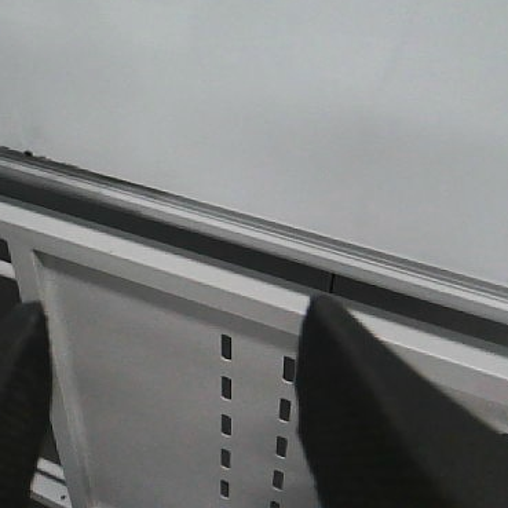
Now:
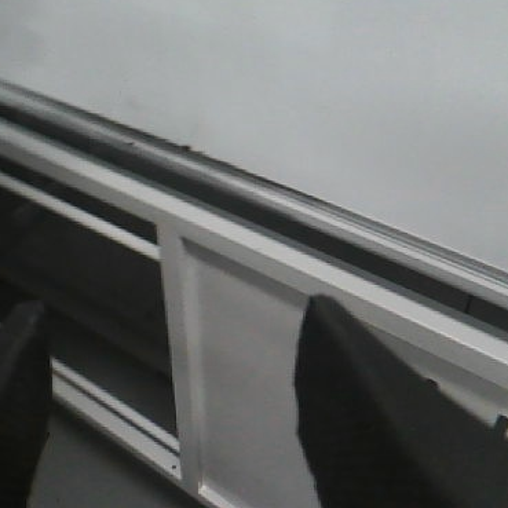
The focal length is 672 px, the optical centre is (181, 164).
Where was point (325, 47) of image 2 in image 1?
[146, 33]
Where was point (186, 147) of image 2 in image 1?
[27, 154]
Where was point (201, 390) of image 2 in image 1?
[79, 411]
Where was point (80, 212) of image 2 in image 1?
out of view
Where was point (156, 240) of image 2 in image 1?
[9, 257]
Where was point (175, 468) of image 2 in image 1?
[64, 498]
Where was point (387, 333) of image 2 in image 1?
[246, 320]
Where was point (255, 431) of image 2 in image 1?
[138, 445]
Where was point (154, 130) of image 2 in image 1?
out of view
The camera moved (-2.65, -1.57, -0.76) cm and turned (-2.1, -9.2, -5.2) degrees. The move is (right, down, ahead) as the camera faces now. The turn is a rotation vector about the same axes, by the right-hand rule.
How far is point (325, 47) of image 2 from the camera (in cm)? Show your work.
In image 1: (146, 33)
Lens distortion: small
With the camera's turn undone = (146, 33) rotated by (2.1, 9.2, 5.2) degrees = (268, 9)
Shift in x = 268 - 325 = -57 px
Pixels from centre = 268 - 181 = 87 px
Depth = (focal length × move right - pixels from centre × move ahead) / shift = (672 × (-2.65) - 87 × (-0.76)) / (-57) = (-1780.8 - (-66.12)) / (-57) = -1714.68 / (-57) = 30.1 cm
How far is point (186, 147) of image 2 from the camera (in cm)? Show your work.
In image 1: (27, 154)
Lens distortion: small
With the camera's turn undone = (27, 154) rotated by (2.1, 9.2, 5.2) degrees = (140, 121)
Shift in x = 140 - 186 = -46 px
Pixels from centre = 140 - 181 = -41 px
Depth = (focal length × move right - pixels from centre × move ahead) / shift = (672 × (-2.65) - (-41) × (-0.76)) / (-46) = (-1780.8 - 31.16) / (-46) = -1811.96 / (-46) = 39.4 cm
